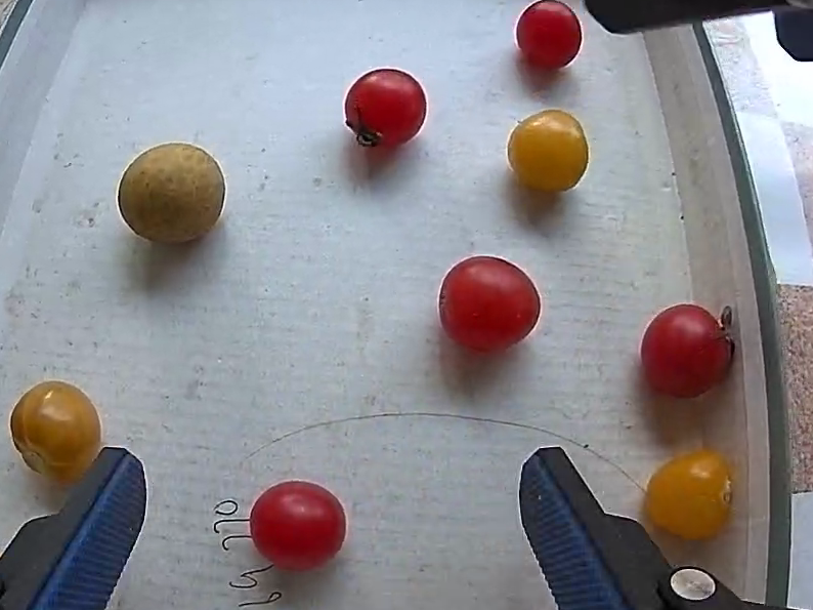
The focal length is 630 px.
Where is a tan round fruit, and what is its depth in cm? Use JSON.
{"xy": [170, 192], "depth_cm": 14.7}
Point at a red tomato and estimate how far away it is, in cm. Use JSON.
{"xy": [298, 525], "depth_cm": 12.4}
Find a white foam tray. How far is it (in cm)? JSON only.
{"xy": [675, 164], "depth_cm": 17.1}
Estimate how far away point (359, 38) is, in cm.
19.0
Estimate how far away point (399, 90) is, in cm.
15.9
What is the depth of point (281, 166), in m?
0.17
